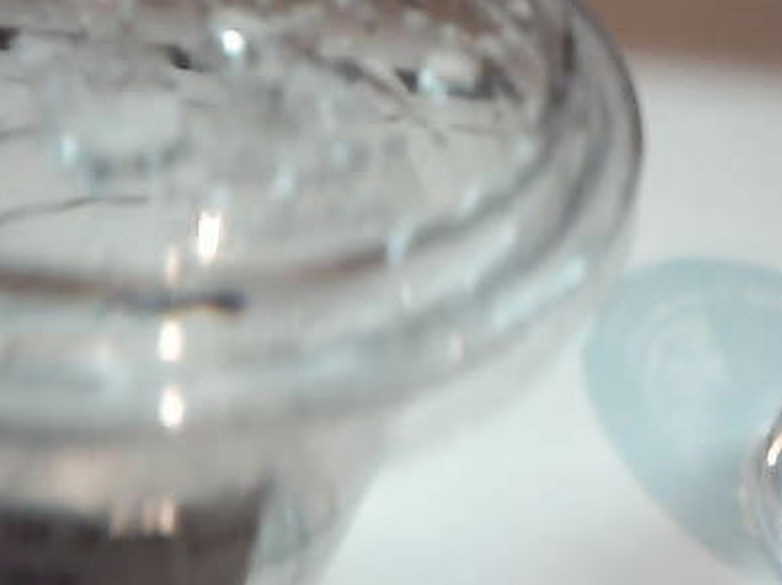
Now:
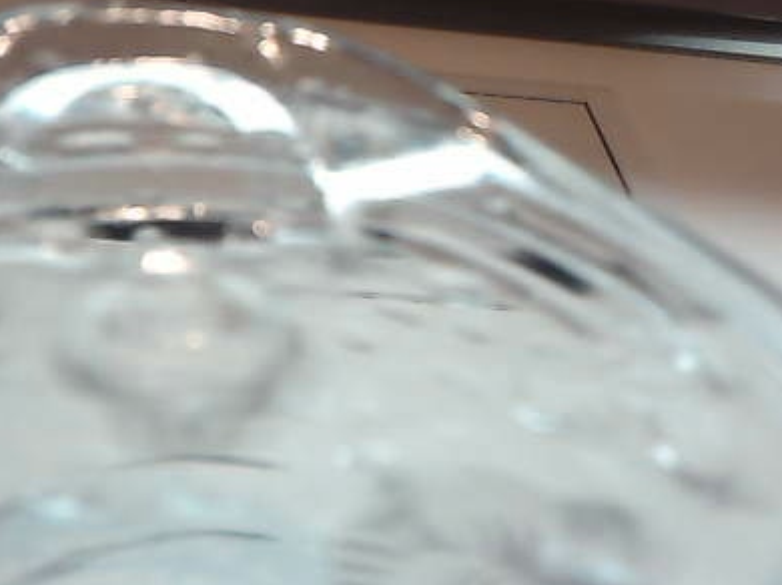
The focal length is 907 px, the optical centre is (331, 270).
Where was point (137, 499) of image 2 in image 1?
[104, 252]
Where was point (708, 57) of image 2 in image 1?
out of view
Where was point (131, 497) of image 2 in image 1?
[99, 251]
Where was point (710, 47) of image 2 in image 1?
out of view
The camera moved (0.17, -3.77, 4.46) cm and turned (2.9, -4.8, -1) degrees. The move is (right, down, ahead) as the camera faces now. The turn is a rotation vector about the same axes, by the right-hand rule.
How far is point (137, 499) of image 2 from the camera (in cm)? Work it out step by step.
In image 1: (104, 252)
Lens distortion: small
With the camera's turn undone = (104, 252) rotated by (-2.9, 4.8, 1) degrees = (183, 295)
Parallax in y = 295 − 499 = -204 px
Pixels from centre = 295 − 270 = 25 px
Depth = (focal length × move down − pixels from centre × move ahead) ÷ parallax = (907 × (-3.77) − 25 × 4.46) ÷ (-204) = (-3419.39 − 111.5) ÷ (-204) = -3530.89 ÷ (-204) = 17.3 cm
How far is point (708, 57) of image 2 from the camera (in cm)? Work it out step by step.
In image 1: out of view, so can't triangulate
Estimated depth ≈ 36.4 cm
